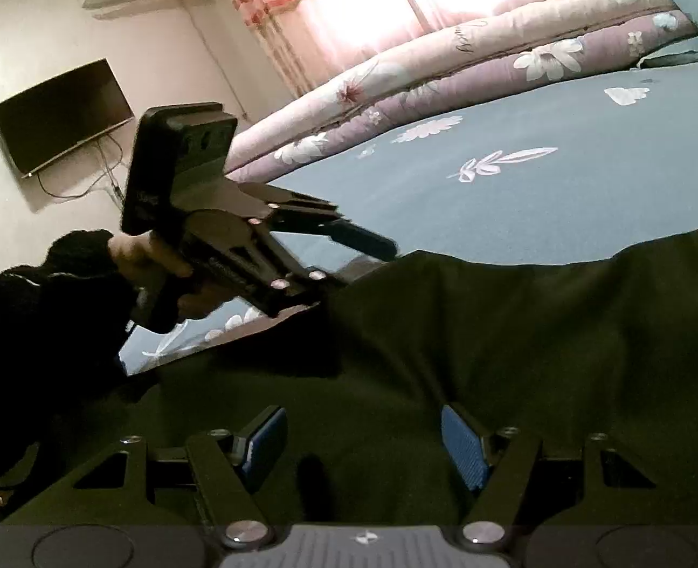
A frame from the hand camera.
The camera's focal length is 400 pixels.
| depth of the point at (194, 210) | 0.228 metres |
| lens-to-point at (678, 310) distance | 0.115 metres |
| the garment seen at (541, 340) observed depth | 0.150 metres |
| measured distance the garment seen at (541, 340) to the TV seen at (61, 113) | 2.168 metres |
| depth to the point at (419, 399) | 0.163 metres |
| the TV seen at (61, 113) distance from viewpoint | 1.454 metres |
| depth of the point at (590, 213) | 0.233 metres |
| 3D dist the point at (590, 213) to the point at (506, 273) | 0.107 metres |
